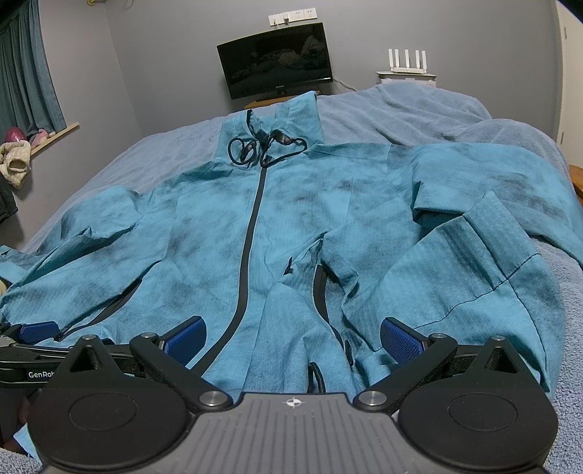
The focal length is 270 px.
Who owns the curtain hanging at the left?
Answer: The photo doesn't show who owns the curtain.
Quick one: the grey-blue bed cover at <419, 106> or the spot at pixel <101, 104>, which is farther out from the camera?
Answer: the spot at pixel <101, 104>
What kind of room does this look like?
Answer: A bedroom
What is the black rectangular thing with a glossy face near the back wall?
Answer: A screen, like a TV or monitor
